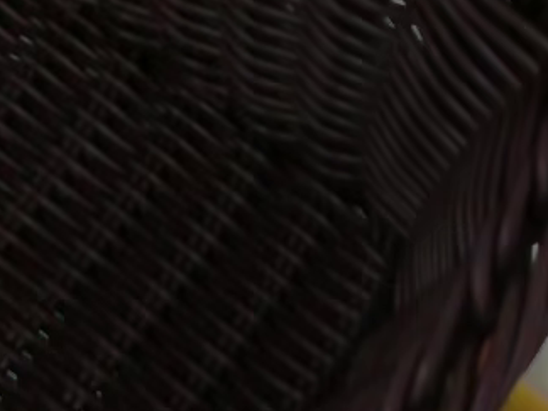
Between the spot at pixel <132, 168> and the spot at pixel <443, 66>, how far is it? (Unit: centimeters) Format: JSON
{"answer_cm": 9.8}
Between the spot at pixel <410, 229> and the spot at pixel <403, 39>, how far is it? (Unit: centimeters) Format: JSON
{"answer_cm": 5.0}
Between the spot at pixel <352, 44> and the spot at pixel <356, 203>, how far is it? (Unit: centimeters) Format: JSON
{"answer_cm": 4.7}
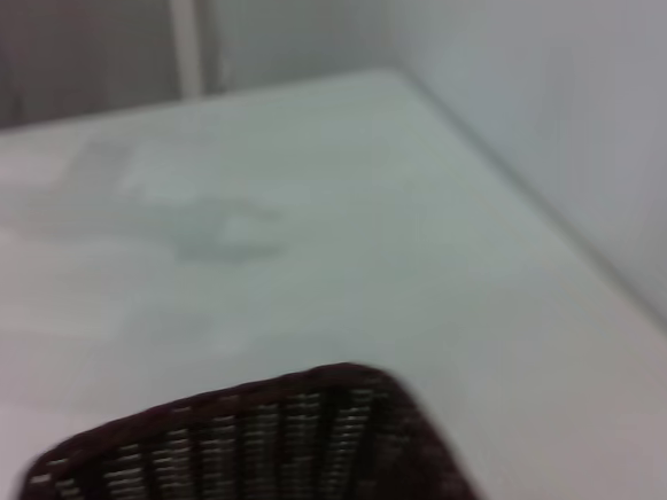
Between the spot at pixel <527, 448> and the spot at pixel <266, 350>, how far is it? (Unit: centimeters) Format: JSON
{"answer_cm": 18.5}
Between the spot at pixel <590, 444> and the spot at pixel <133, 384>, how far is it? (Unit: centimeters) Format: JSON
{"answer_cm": 29.9}
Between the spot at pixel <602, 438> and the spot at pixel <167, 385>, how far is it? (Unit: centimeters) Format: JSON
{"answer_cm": 28.5}
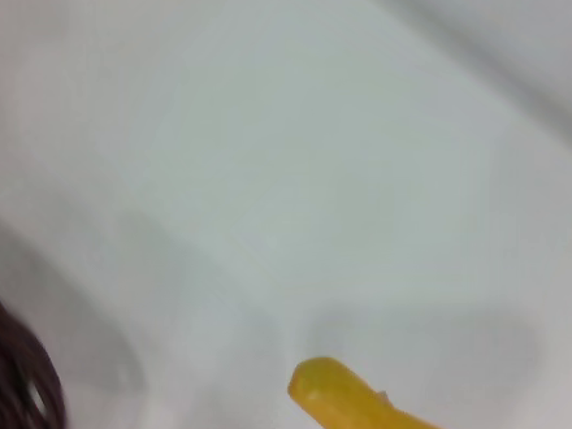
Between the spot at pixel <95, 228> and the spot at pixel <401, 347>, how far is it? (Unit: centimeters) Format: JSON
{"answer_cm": 14.0}
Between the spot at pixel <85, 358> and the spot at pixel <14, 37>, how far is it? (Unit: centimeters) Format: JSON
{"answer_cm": 14.1}
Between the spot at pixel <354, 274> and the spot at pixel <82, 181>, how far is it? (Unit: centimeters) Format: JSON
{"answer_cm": 12.4}
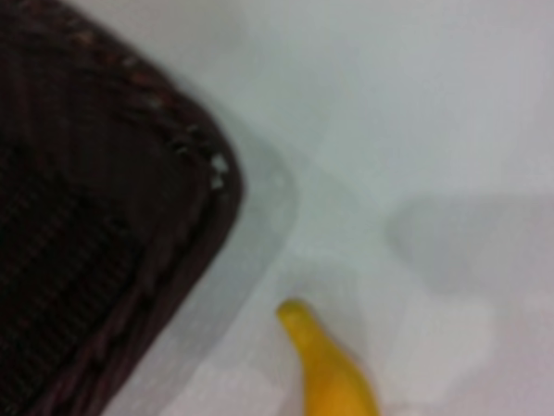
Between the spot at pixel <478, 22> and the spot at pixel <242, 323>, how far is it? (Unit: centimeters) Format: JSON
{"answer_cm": 20.6}
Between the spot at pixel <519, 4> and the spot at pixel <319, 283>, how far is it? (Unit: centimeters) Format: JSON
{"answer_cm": 19.1}
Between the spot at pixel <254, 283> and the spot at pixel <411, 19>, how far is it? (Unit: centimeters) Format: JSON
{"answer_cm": 16.9}
